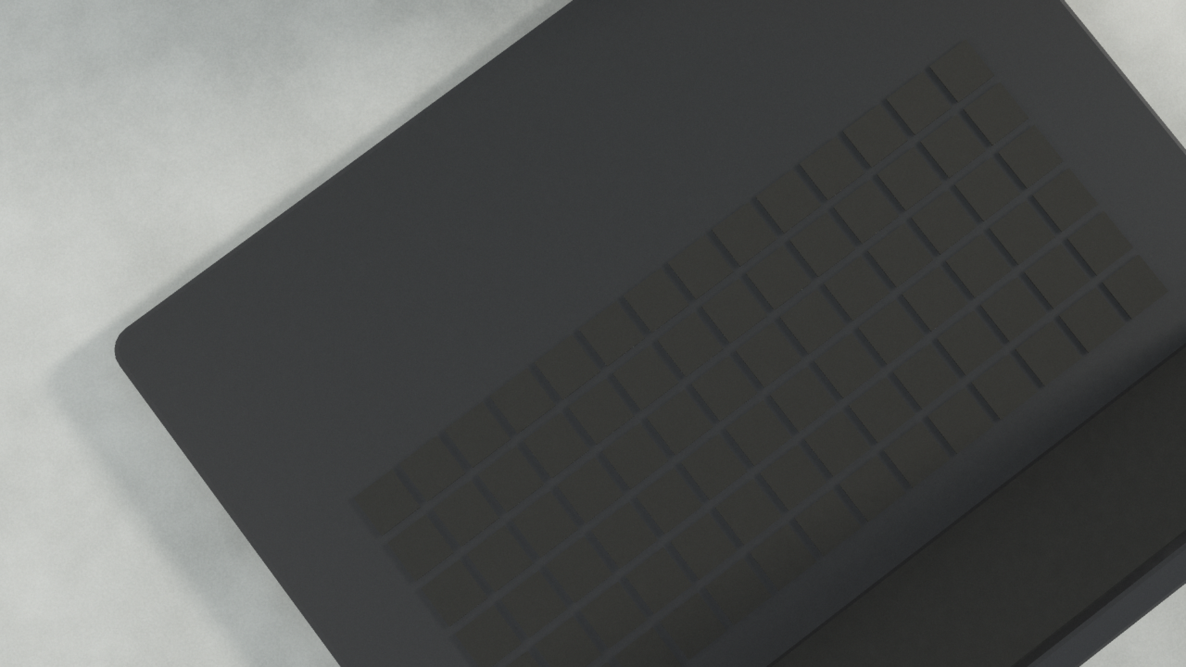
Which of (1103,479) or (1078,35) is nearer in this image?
(1103,479)

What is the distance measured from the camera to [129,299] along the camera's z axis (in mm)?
790

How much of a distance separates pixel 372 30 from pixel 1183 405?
12.13 inches

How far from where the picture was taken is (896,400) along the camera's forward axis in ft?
2.531

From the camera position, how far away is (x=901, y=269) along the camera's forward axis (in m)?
0.778

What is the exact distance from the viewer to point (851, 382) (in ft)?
2.534

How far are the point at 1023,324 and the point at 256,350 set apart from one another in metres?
0.261

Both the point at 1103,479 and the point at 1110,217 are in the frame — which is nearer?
the point at 1103,479

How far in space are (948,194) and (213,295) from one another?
0.832ft

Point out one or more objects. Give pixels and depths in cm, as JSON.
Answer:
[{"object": "laptop", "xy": [715, 350], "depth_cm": 77.4}]

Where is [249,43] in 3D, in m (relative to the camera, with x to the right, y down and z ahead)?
(-0.121, -0.102, 0.803)

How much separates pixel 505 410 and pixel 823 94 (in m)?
0.155

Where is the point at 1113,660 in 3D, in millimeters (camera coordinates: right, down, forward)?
(176, 111, 772)

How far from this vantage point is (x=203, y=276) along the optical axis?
0.779 m

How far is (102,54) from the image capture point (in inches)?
31.60

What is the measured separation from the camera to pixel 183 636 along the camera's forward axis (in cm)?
77.3

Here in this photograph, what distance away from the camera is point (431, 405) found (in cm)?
77.2
